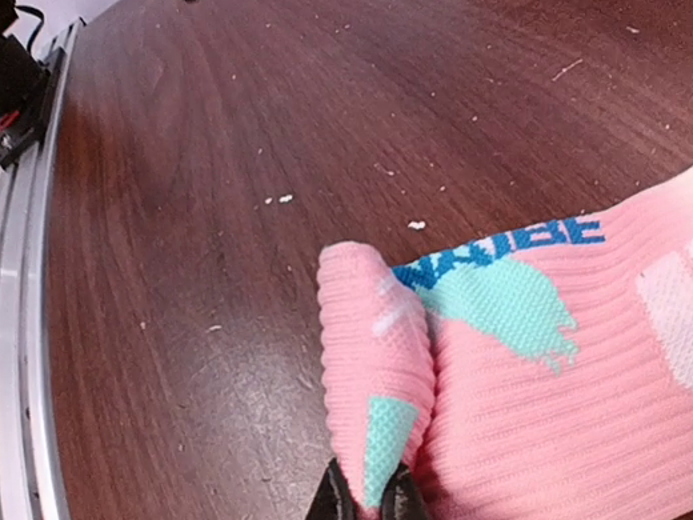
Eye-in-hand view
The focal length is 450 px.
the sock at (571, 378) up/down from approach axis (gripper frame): up by 2.4 centimetres
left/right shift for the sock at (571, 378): right by 4.4 centimetres
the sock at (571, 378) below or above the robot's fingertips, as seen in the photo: above
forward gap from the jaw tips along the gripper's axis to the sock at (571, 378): 0.7 centimetres
